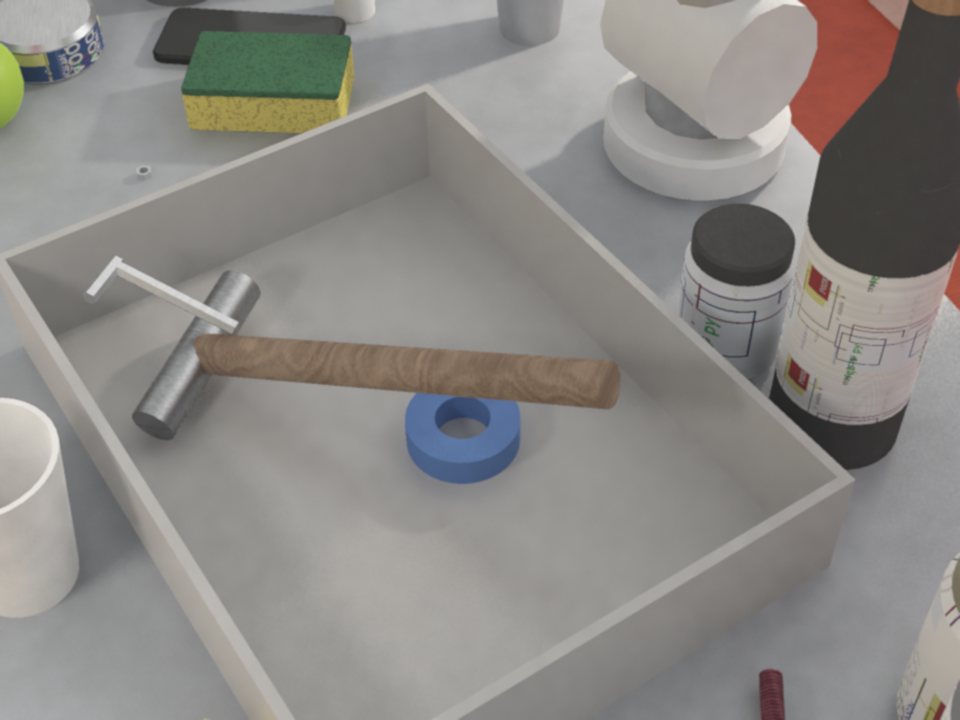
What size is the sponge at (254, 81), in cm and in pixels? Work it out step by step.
Real size ≈ 12.0 cm
Endpoints: (183, 80), (352, 84)
Apparent size = √((352 - 183)² + (84 - 80)²) = 169 px
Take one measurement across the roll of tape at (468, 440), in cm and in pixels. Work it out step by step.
Real size ≈ 6.4 cm
Endpoints: (406, 435), (519, 445)
Apparent size = √((519 - 406)² + (445 - 435)²) = 113 px
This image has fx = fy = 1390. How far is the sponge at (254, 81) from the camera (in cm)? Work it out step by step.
Distance = focal length · real size / apparent size = 1390 · 12.0 / 169 = 98.7 cm
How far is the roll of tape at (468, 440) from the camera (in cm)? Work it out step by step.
Distance = focal length · real size / apparent size = 1390 · 6.4 / 113 = 78.7 cm
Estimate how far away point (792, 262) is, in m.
0.796
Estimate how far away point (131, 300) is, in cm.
88.3
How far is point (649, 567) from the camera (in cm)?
74.3
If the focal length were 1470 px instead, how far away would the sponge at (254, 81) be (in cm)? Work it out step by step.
Distance = focal length · real size / apparent size = 1470 · 12.0 / 169 = 104.4 cm
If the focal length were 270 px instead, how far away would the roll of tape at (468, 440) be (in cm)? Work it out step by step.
Distance = focal length · real size / apparent size = 270 · 6.4 / 113 = 15.3 cm
